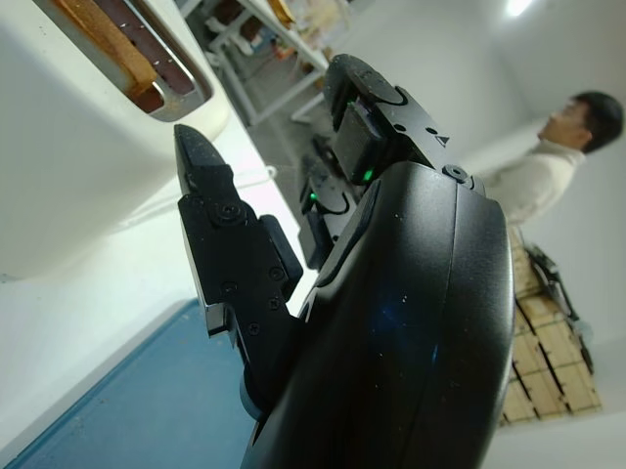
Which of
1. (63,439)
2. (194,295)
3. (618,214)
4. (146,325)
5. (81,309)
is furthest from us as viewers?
(618,214)

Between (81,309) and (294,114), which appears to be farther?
(294,114)

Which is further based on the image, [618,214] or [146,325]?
[618,214]

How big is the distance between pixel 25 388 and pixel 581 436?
3.257 metres

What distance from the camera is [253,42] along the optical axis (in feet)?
7.066

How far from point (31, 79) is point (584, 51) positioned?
328.8 centimetres

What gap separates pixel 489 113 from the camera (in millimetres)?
2683

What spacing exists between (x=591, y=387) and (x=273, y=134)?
305.8 centimetres

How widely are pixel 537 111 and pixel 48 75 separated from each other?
339.8 cm

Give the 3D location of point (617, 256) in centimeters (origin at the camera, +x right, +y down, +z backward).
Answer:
(243.4, 20.8, -219.4)

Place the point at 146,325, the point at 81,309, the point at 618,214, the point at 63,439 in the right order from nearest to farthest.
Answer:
the point at 63,439
the point at 81,309
the point at 146,325
the point at 618,214

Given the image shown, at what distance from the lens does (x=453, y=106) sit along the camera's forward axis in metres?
2.780

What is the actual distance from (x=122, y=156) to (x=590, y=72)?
3293mm

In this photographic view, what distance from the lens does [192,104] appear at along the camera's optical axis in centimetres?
17.2

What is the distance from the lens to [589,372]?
2.034m

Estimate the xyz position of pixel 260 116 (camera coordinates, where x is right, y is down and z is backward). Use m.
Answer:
(-0.327, -0.888, -2.310)

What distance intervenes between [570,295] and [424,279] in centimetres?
318.2

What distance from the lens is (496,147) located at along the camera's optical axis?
2649 mm

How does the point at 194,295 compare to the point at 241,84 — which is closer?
the point at 194,295

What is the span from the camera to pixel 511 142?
258.5cm

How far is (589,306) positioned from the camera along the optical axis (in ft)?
7.527

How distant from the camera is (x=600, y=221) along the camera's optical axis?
2.228 m

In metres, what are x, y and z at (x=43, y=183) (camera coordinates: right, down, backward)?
(-0.120, -0.022, -0.135)
